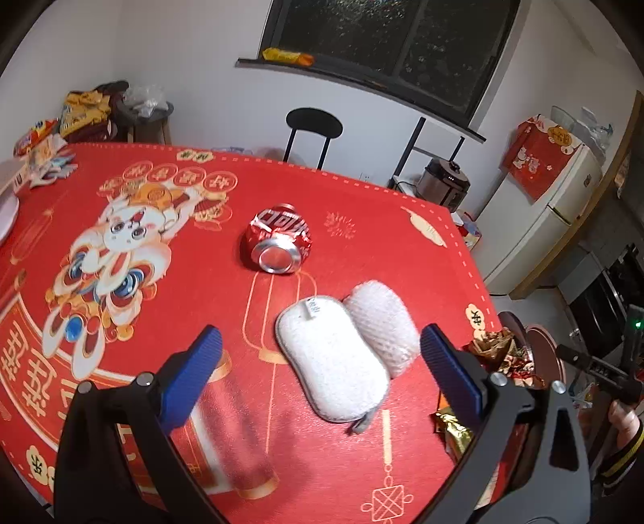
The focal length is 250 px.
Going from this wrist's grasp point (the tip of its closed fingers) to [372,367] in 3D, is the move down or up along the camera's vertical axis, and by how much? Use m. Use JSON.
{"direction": "down", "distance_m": 0.086}

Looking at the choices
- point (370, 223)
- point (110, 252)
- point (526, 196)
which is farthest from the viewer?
point (526, 196)

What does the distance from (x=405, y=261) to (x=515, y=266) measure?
1.560m

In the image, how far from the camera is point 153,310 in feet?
0.838

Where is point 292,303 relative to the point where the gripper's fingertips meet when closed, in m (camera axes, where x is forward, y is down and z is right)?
(0.194, 0.025, -0.040)

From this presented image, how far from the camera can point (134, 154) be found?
46.5 centimetres

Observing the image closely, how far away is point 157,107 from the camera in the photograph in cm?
77.0

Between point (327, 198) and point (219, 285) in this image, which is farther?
point (327, 198)

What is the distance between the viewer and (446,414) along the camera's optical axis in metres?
0.247

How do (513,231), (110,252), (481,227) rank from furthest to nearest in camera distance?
1. (481,227)
2. (513,231)
3. (110,252)

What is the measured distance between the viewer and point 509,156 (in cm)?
130.7

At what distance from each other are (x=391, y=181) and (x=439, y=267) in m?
1.215

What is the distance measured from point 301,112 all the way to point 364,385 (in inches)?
40.38

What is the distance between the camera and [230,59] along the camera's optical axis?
2.781 ft

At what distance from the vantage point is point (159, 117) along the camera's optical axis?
80.4cm

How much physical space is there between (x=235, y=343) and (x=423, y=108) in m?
1.489

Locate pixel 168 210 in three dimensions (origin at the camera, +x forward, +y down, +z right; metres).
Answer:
(0.374, -0.086, -0.274)

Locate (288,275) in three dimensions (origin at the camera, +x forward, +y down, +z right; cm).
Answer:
(35.4, 2.4, -4.8)

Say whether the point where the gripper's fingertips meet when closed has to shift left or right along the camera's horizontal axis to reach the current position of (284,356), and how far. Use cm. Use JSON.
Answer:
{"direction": "left", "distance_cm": 4.3}

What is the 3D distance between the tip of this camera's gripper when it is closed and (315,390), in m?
0.151

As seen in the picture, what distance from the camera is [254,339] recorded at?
27.6cm

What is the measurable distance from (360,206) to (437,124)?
1.173 metres

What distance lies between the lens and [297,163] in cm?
137.9

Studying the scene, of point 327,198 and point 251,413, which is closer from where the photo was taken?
point 251,413

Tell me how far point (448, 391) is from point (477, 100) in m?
1.897

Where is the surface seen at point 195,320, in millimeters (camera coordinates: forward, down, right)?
(268, 75, -155)

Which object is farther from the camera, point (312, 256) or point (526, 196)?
point (526, 196)
